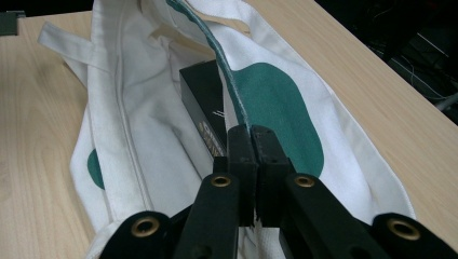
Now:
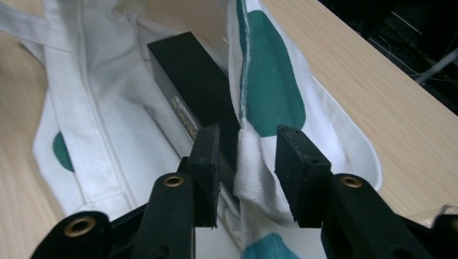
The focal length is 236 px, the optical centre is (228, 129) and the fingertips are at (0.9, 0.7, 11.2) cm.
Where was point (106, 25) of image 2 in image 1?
[141, 49]
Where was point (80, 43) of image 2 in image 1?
[118, 64]
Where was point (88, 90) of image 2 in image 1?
[121, 108]
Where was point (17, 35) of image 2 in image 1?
[64, 54]
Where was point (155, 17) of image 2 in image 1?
[186, 43]
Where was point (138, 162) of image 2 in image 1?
[163, 183]
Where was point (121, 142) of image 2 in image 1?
[148, 163]
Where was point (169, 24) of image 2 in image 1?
[199, 49]
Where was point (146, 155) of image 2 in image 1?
[171, 178]
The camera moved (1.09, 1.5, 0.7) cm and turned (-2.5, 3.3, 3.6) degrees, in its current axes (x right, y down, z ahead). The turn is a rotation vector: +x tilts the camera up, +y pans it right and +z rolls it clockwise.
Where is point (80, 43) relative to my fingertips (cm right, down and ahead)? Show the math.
Match in image 1: (118, 64)
Lens distortion: small
Without the rotation = (118, 64) rotated by (2.5, -3.3, -3.6) degrees = (95, 58)
Disparity in x = 95 − 80 = 15 px
Pixels from centre = 95 − 228 = -133 px
Depth = (focal length × move right − pixels from centre × move ahead) ÷ disparity = (236 × 1.09 − (-133) × 0.7) ÷ 15 = (257.24 − (-93.1)) ÷ 15 = 350.34 ÷ 15 = 23.4 cm
Right of the camera ≈ -14.9 cm
Down from the camera ≈ -8.6 cm
Offset = (right, down, depth) − fingertips = (-14.9, -8.6, 23.4) − (0.9, 0.7, 11.2) = (-15.8, -9.3, 12.2) cm
Between the fingers? no
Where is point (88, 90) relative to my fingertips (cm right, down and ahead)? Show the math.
Match in image 1: (121, 108)
Lens distortion: small, but the point shifts too little to triangulate reliably
Depth ≈ 22.4 cm
Right of the camera ≈ -13.5 cm
Down from the camera ≈ -3.8 cm
Offset = (right, down, depth) − fingertips = (-13.5, -3.8, 22.4) − (0.9, 0.7, 11.2) = (-14.4, -4.5, 11.2) cm
Between the fingers? no
